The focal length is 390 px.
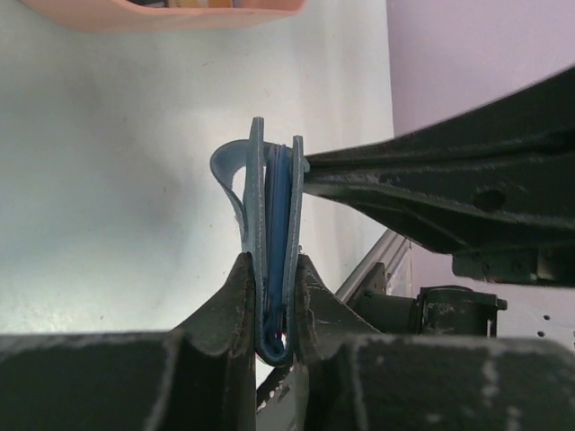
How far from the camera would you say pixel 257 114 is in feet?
0.913

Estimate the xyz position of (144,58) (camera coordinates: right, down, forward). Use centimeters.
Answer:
(-7.1, -7.7, 18.9)

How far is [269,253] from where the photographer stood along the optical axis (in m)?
0.115

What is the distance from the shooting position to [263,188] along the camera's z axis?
0.404 ft

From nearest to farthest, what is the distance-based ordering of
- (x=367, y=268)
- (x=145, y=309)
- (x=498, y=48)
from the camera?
(x=145, y=309), (x=367, y=268), (x=498, y=48)

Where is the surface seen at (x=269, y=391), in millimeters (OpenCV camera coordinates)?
(-15, 137, 299)

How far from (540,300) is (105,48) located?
2.384 feet

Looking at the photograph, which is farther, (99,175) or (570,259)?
(99,175)

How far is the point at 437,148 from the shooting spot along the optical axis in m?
0.132

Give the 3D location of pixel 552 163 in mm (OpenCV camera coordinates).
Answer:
(74, -14, 108)

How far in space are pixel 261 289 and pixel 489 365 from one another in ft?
0.263

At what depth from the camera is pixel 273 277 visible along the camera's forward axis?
4.42 inches

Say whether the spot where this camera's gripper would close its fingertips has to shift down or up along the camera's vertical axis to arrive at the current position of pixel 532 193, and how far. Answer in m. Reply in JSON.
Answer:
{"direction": "up", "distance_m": 0.025}

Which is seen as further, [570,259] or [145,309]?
[145,309]

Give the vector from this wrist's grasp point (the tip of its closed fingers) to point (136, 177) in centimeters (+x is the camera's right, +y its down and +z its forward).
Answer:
(-7.0, -3.7, 3.7)

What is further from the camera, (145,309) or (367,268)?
(367,268)

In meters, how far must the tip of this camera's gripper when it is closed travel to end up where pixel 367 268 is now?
0.376

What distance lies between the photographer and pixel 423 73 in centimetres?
64.2

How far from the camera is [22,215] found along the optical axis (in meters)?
0.141

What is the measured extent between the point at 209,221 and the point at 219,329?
6.38 inches

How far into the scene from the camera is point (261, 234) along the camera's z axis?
11.5 centimetres

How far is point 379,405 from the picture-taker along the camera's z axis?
3.2 cm

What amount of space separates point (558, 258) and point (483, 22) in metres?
0.582

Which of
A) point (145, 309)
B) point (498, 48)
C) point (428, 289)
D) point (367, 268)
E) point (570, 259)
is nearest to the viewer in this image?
point (570, 259)

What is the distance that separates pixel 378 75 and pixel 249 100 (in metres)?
0.335

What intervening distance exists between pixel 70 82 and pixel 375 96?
444 millimetres

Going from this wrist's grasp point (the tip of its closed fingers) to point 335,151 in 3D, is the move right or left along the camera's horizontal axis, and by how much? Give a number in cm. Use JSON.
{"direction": "right", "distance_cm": 2.3}
